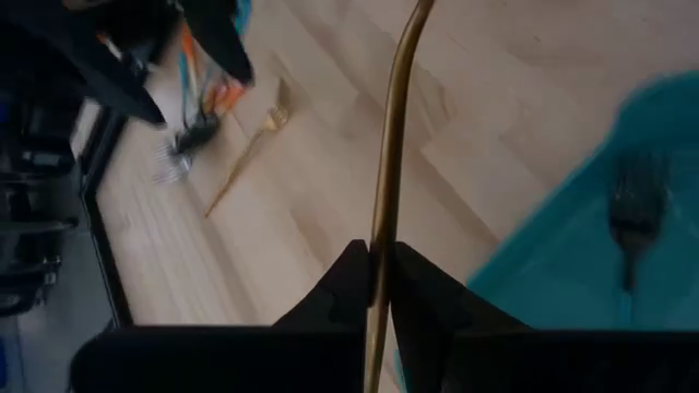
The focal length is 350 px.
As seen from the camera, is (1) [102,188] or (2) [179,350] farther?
(1) [102,188]

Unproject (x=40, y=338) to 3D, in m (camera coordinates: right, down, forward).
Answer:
(-3.127, 1.394, 3.521)

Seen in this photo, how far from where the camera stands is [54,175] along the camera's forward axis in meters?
2.618

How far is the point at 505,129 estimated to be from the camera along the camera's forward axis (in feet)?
0.795

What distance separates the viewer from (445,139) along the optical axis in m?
0.267

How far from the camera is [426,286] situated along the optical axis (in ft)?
0.246

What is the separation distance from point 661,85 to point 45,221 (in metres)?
4.160

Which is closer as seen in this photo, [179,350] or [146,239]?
[179,350]

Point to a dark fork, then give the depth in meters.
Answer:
[630, 213], 0.198 meters

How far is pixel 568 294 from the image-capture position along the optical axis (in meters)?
0.216

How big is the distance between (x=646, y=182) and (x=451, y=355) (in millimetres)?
203

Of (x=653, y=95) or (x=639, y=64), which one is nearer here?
(x=653, y=95)

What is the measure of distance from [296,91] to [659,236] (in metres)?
0.311

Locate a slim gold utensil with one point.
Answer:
(390, 164)

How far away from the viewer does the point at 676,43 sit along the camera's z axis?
0.192 metres

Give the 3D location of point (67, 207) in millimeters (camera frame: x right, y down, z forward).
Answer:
(-2596, 69, 3188)

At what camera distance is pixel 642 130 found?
16.9 cm

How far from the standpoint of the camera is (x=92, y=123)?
0.657 m

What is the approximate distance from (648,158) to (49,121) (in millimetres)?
3167
